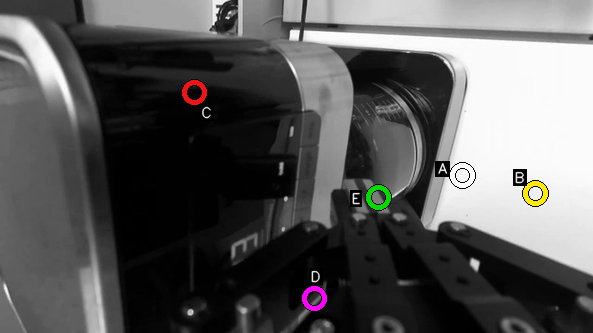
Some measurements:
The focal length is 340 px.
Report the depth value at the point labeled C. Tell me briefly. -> Approximately 113 mm.
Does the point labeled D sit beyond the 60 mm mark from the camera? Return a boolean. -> True
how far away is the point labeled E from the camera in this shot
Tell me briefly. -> The depth is 151 mm.
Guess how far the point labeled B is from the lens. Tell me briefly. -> The depth is 339 mm.
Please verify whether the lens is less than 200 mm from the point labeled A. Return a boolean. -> False
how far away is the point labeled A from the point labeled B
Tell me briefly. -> About 69 mm, straight-line.
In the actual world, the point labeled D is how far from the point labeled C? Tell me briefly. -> About 82 mm.
